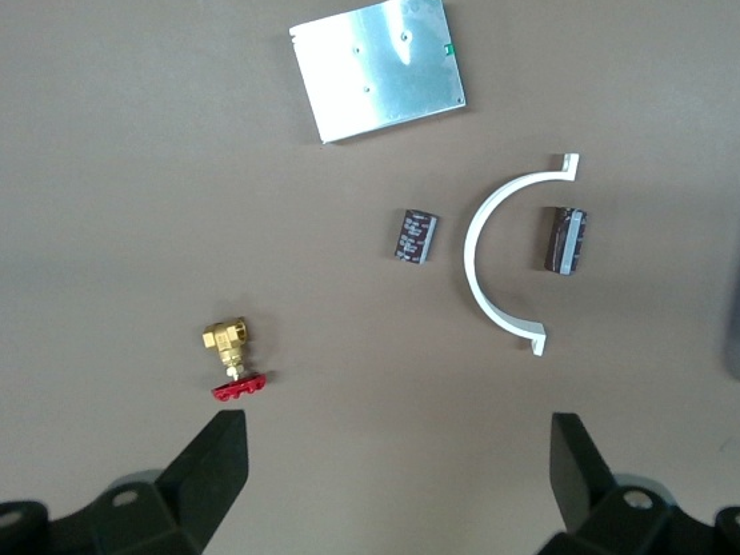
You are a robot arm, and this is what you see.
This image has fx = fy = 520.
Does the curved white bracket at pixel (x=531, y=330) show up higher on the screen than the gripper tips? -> yes
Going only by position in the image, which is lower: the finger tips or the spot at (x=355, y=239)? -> the finger tips
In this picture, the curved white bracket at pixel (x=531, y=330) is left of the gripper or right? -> right
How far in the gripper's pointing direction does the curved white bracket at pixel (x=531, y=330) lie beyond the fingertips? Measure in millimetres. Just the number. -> 345
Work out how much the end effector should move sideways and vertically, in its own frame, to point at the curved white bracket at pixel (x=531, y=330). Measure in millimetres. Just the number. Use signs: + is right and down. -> (109, 52)
